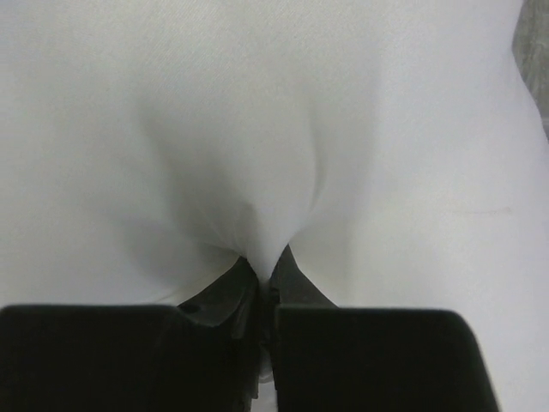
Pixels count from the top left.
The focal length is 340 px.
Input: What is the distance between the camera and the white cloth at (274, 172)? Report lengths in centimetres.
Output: 13.8 centimetres.
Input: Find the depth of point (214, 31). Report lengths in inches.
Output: 4.8 inches.
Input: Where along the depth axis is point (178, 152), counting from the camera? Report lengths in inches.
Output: 5.2 inches.
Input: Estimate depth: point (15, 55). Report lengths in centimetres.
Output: 11.9 centimetres.
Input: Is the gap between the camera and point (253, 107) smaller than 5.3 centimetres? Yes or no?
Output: No.
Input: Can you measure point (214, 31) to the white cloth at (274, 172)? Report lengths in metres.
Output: 0.057 metres.
